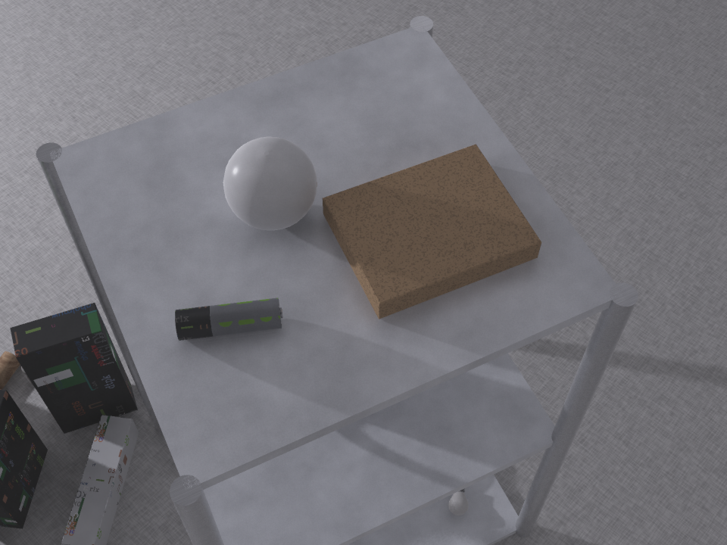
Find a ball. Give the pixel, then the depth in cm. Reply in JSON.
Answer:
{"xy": [269, 183], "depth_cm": 66.0}

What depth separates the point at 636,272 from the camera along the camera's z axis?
130.1 centimetres

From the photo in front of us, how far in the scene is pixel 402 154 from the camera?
2.464 ft

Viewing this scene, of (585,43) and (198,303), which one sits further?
(585,43)

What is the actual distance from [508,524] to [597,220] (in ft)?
1.521

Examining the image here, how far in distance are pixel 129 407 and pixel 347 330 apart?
1.944ft

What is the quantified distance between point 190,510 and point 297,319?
147 millimetres

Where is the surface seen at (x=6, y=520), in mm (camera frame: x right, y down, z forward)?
(-400, 278, 1086)

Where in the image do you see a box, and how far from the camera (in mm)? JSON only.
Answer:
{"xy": [74, 367], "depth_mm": 1062}

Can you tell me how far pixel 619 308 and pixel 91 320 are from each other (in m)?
0.587

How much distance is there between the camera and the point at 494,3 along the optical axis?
1587 mm

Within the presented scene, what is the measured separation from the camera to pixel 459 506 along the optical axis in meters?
1.089

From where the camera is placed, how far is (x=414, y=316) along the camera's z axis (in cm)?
67.1

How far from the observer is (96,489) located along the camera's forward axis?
1.090 m

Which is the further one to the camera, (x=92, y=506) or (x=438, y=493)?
(x=92, y=506)

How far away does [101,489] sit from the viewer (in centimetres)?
109.0

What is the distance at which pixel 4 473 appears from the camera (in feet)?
3.420

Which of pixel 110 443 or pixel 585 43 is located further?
pixel 585 43

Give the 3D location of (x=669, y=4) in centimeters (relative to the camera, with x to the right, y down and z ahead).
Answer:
(50.0, -43.9, 158.7)
